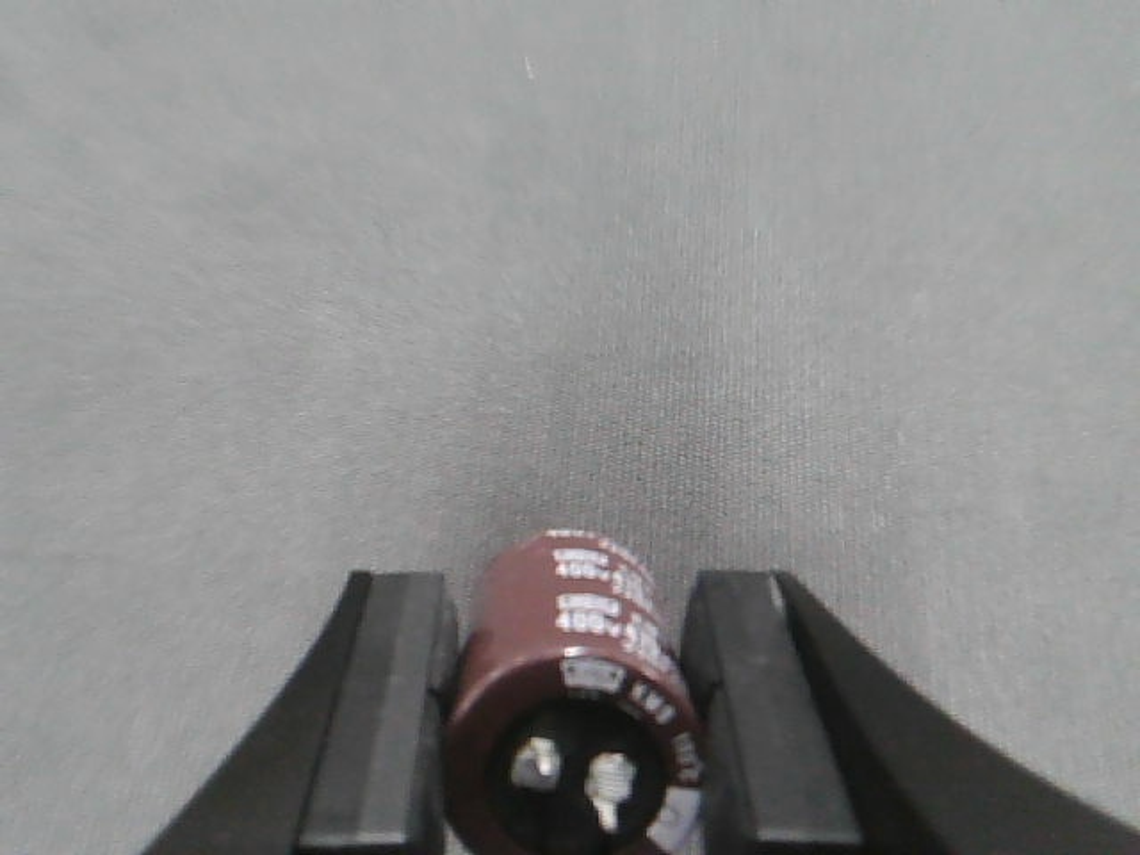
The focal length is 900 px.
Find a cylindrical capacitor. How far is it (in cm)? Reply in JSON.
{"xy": [572, 743], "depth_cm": 10.0}
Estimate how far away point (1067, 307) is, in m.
0.310
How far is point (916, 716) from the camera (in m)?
0.081
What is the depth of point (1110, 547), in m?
0.271
